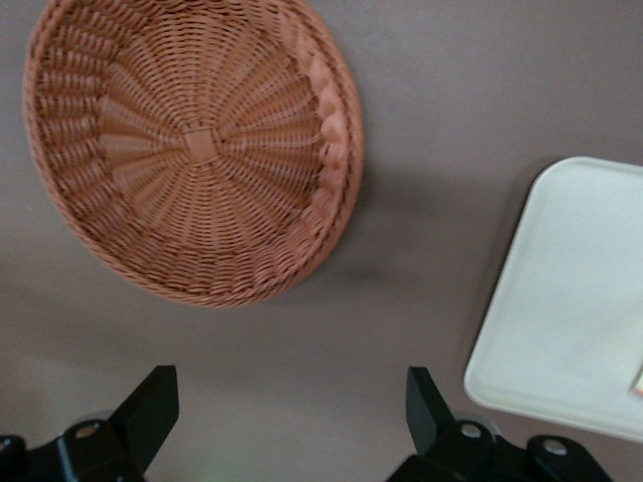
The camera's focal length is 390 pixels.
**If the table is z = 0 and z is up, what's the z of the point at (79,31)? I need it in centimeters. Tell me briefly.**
It's 4.1 cm up.

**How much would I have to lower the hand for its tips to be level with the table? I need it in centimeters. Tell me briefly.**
The drop is 23.3 cm.

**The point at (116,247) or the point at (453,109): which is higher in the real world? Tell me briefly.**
It's the point at (116,247).

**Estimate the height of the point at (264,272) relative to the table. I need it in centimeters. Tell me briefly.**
It's 4.1 cm up.

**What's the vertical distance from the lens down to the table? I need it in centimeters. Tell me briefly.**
The camera is at 36.5 cm.

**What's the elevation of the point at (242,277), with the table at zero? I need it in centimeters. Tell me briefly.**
It's 3.8 cm up.

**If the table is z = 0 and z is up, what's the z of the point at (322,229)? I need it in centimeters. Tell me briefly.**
Its height is 5.4 cm.

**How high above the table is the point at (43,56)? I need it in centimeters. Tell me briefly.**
Its height is 5.5 cm.

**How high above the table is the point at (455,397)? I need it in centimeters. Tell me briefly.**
Its height is 0.0 cm.

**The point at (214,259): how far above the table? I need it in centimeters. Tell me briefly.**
It's 2.0 cm up.

